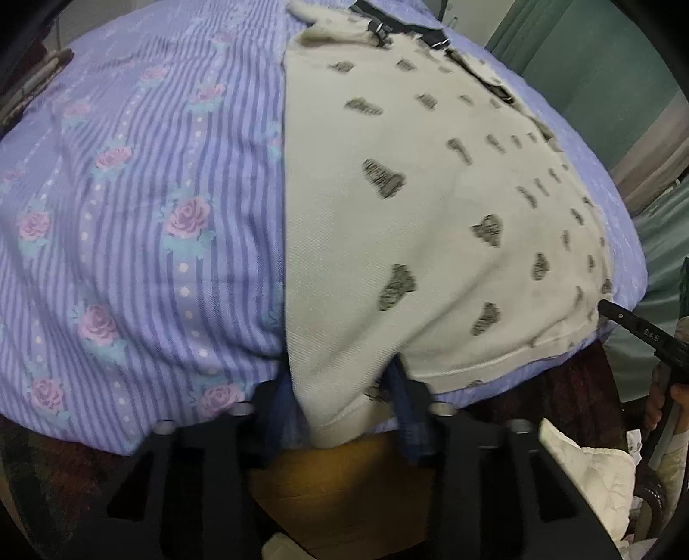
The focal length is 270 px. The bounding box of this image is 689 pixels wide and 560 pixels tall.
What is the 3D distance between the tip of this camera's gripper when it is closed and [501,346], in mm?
95

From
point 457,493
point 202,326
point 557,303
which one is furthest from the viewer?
point 557,303

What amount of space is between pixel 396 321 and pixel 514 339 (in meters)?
0.092

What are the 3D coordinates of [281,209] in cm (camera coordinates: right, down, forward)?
(-2.4, -3.4, 10.4)

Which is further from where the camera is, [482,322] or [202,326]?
[482,322]

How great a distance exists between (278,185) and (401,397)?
0.323 feet

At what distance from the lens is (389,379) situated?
10.5 cm

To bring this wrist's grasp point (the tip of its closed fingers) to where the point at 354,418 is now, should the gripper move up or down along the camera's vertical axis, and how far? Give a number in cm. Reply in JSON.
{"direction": "down", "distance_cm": 1.9}

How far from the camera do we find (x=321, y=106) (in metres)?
0.118

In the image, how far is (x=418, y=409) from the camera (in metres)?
0.078

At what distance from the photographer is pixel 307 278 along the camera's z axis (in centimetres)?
9.8

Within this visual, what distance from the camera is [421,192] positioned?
11.6 centimetres

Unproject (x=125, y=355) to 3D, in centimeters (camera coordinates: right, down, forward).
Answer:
(-8.8, 2.6, 8.0)

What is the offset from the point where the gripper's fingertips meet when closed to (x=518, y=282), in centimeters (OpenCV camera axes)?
(10.8, -4.1, 0.5)

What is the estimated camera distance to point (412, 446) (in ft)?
0.216

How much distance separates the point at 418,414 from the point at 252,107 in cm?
16.2

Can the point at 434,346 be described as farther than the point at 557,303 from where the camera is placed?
No

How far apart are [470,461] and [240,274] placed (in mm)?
99

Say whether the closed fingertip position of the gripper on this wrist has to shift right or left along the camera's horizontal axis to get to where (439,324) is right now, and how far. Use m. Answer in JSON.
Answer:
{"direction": "right", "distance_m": 0.046}

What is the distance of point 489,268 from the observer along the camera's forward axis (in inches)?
4.89

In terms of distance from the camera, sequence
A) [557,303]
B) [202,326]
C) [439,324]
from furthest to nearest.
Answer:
[557,303] → [439,324] → [202,326]

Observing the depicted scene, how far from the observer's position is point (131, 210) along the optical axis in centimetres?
8.7

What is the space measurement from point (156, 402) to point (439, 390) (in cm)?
13.8

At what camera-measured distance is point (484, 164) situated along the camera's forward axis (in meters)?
0.142

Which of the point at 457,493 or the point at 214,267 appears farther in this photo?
the point at 214,267

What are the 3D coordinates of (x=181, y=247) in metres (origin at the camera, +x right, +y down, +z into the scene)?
(-0.065, -0.019, 0.093)

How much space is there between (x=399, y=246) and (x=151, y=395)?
122mm
